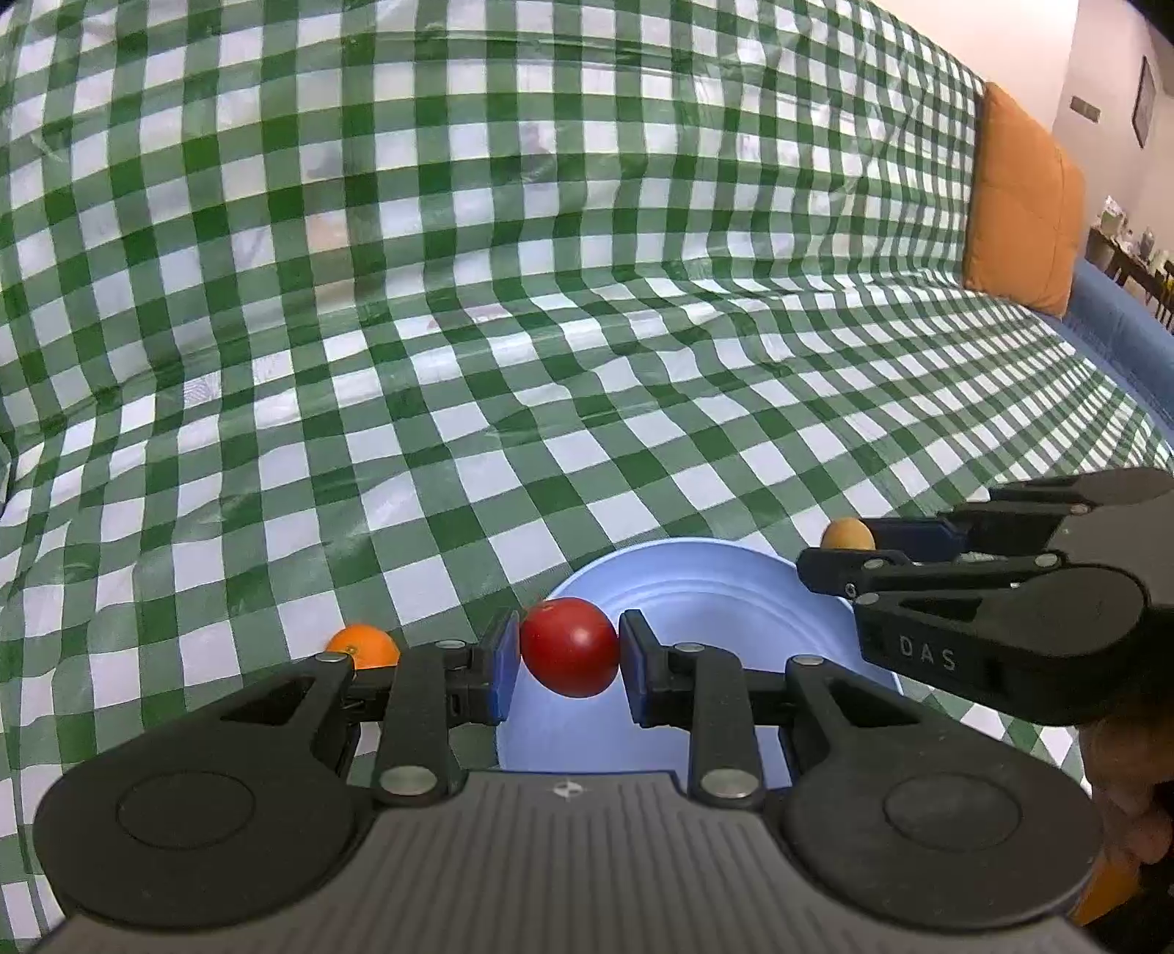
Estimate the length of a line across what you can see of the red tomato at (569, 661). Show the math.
Physical span ≈ 2.9 cm
Edges: (569, 597), (569, 697)
Apparent span = 697 - 597 = 100 px
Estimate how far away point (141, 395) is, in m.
0.34
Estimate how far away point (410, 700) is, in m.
0.08
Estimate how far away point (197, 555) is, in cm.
26.1
